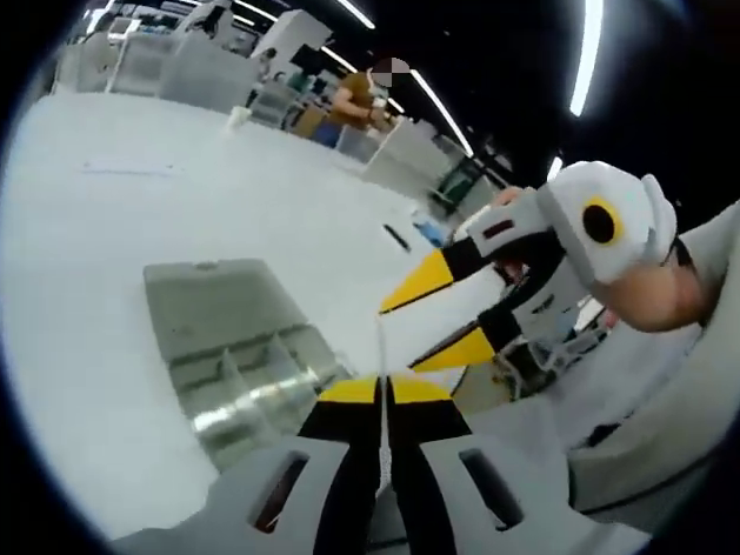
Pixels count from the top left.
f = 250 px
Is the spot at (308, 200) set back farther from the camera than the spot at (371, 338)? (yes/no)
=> Yes.
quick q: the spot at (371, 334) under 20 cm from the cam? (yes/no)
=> No.
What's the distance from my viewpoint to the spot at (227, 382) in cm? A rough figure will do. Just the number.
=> 19
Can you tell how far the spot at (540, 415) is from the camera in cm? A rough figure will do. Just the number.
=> 21
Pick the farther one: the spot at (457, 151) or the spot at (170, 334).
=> spot at (457, 151)
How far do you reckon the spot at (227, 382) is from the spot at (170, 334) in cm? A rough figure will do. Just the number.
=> 7
